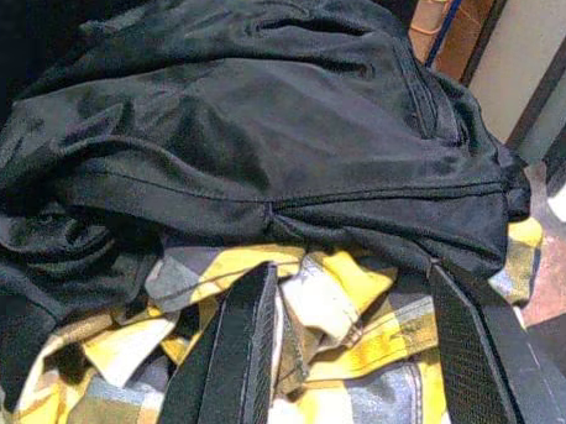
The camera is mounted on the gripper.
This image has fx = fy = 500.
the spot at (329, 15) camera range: 32.3 centimeters
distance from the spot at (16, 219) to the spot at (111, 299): 6.2 centimeters
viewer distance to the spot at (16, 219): 24.4 centimeters
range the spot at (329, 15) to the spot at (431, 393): 23.5 centimeters
